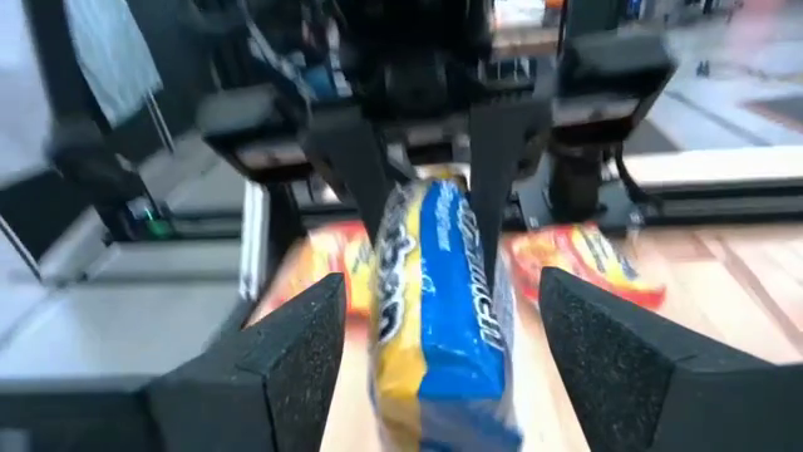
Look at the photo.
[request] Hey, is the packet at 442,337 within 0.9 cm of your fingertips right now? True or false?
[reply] false
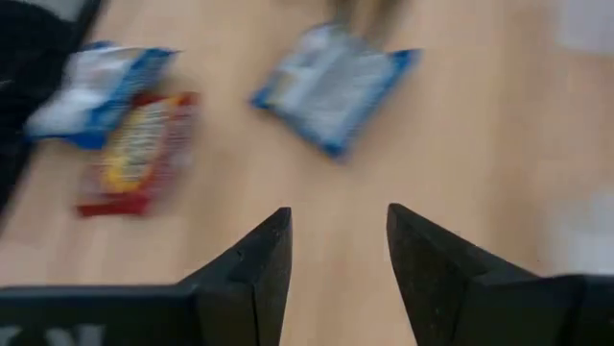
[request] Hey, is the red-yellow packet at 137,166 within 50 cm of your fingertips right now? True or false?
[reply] true
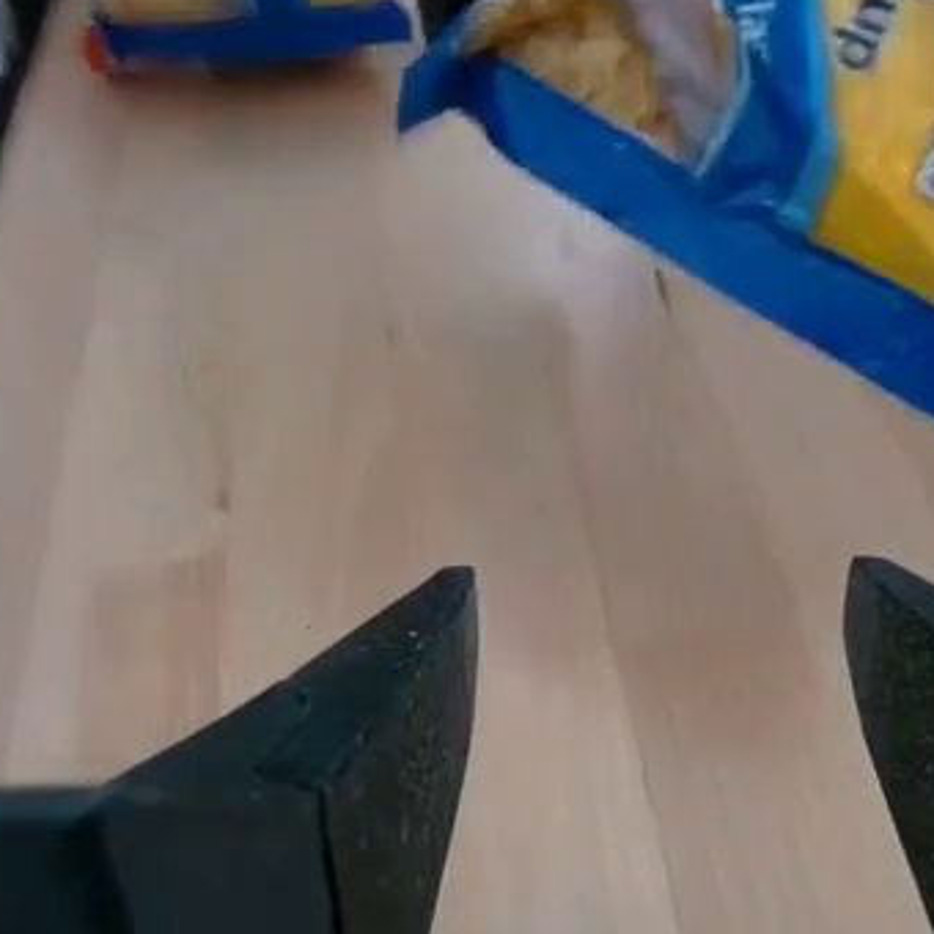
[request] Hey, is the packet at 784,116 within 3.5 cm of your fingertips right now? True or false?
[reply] false
